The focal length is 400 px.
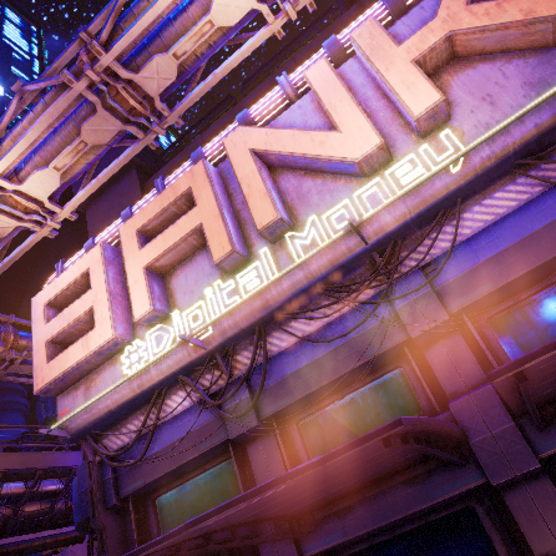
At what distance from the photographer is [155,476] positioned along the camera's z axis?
1060cm

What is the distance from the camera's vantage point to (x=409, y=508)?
703 cm

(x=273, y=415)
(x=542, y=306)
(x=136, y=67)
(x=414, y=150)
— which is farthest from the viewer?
(x=136, y=67)

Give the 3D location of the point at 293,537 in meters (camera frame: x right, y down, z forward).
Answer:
(0.32, 5.09, 7.45)

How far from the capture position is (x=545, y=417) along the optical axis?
20.4 ft

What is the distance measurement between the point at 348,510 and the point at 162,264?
7.53 m

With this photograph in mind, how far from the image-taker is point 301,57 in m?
16.4

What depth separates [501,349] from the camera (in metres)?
7.58

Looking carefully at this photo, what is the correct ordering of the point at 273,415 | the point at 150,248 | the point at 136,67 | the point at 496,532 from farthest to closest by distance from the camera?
1. the point at 136,67
2. the point at 150,248
3. the point at 273,415
4. the point at 496,532

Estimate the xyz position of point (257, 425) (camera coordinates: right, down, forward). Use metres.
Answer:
(-0.46, 3.54, 9.35)

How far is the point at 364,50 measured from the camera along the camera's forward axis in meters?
9.33

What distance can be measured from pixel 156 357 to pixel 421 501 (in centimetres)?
661

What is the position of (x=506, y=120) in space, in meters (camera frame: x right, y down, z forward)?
(4.45, -3.03, 7.55)

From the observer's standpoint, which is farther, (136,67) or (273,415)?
(136,67)

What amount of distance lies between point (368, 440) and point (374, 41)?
892cm

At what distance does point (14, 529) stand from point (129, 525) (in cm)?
1044

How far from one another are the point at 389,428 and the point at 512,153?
20.8 feet

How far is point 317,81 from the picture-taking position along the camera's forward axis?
9832 millimetres

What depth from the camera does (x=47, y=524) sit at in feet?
60.5

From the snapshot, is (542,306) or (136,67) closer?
(542,306)

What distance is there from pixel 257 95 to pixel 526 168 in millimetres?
12133

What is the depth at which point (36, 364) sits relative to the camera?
39.9 ft

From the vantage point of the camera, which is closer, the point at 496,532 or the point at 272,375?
the point at 496,532
